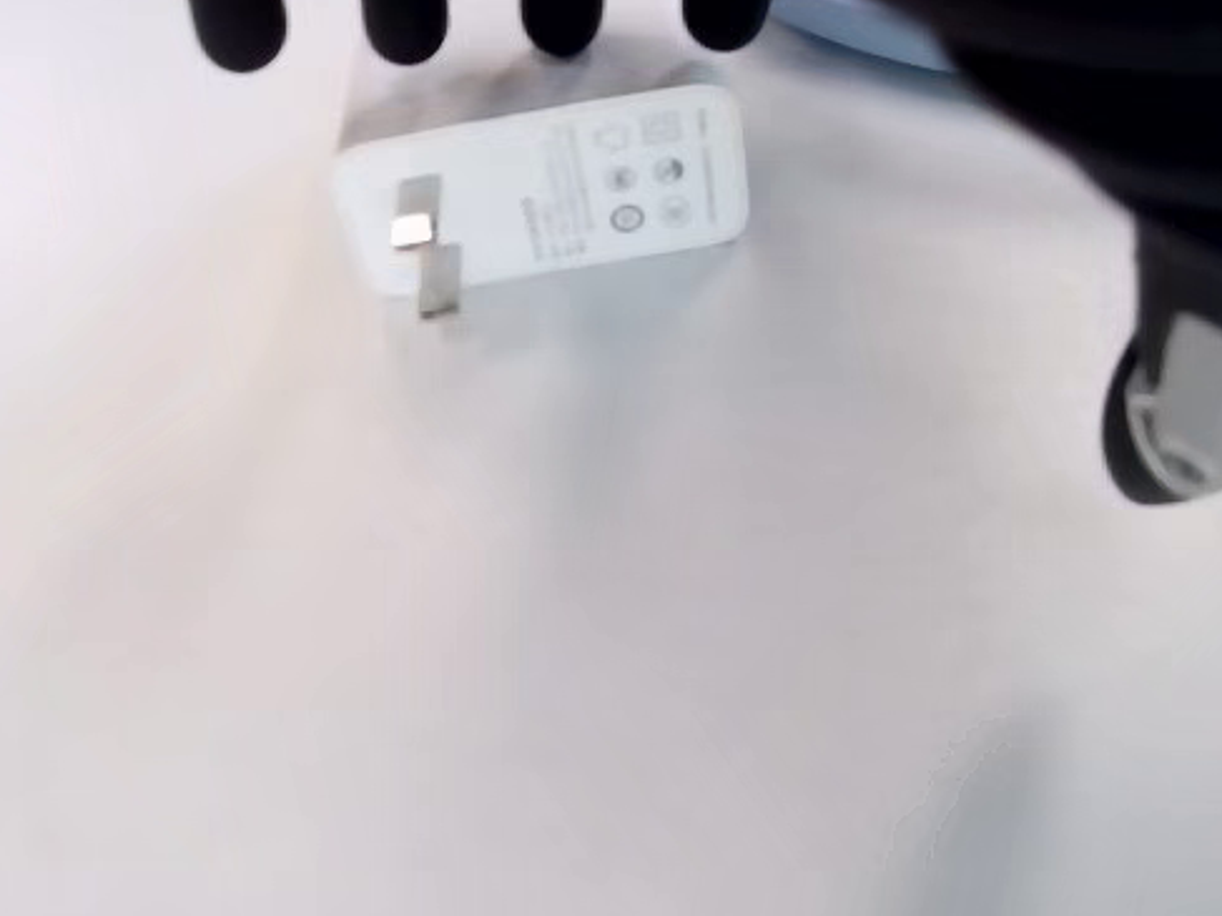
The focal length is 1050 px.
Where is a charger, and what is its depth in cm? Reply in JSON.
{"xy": [555, 204], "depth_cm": 16.8}
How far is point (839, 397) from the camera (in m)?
0.15
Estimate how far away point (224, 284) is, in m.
0.19
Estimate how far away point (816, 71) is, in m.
0.21
